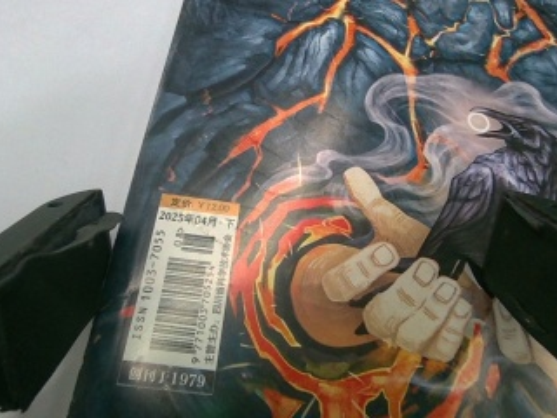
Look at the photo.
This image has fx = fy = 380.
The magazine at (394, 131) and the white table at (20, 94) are 10.6 cm apart.
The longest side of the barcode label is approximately 4.0 cm.
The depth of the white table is 10.8 cm.
